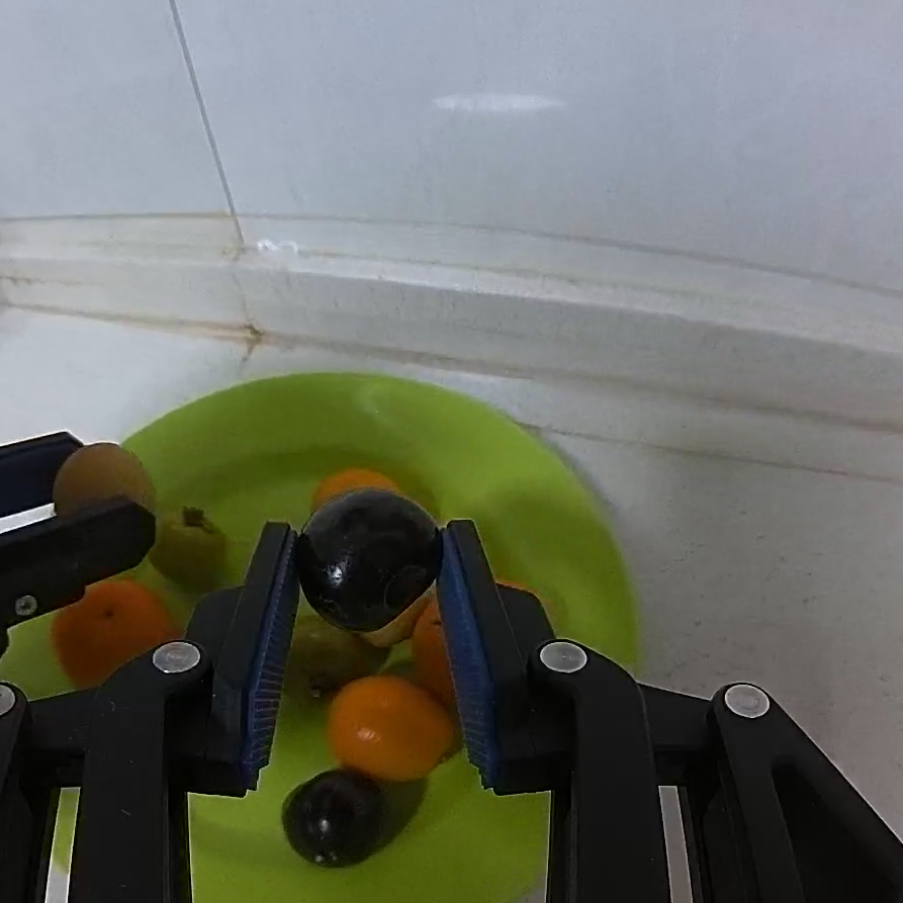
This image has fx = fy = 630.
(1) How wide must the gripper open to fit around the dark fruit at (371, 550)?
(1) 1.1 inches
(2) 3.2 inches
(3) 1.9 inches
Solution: 1
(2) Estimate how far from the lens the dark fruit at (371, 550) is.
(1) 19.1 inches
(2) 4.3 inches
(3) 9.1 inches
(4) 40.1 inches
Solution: 2
